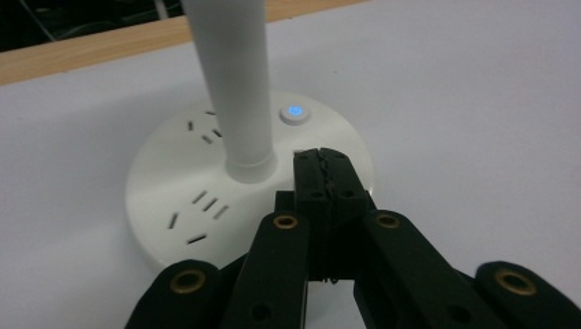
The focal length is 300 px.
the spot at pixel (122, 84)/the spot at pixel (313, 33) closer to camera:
the spot at pixel (122, 84)
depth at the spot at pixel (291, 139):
15 centimeters
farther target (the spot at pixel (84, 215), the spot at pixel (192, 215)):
the spot at pixel (84, 215)
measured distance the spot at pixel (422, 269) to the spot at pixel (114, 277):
14 centimeters
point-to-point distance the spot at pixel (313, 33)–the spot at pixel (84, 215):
23 centimeters
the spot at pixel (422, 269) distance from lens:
6 centimeters
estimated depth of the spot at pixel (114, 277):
14 centimeters
